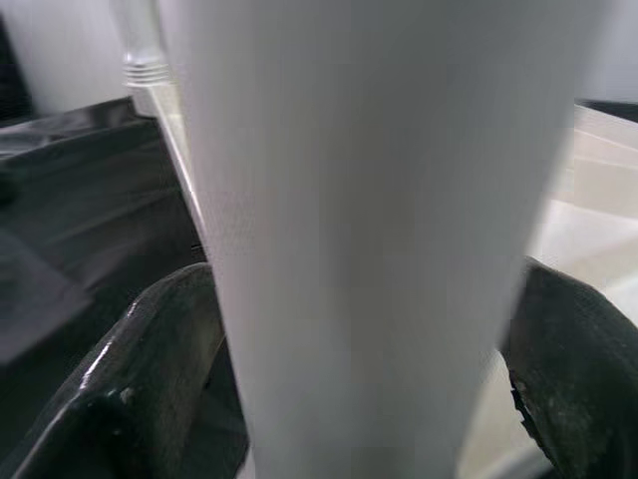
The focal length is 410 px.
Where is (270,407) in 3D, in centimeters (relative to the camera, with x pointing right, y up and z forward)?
(-0.8, -2.7, 6.2)

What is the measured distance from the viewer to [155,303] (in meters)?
0.065

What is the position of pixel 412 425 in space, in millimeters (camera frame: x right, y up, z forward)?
(15, -31, 64)

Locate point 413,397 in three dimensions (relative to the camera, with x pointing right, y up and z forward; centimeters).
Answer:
(1.4, -2.5, 6.1)

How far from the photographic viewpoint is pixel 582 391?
0.062 meters

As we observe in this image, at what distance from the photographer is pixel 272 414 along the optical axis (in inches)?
2.49

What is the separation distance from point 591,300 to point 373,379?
39 millimetres

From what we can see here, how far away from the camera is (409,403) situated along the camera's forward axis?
0.061 metres

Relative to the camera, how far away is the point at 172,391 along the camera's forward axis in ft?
0.219

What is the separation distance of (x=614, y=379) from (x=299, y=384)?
0.044 m

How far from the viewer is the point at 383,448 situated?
0.064m

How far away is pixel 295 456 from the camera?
0.067m

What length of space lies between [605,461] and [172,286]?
0.242 ft

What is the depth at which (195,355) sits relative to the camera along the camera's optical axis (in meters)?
0.074

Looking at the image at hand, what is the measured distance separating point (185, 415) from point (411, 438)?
38mm

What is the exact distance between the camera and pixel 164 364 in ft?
0.213

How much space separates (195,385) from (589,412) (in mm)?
65
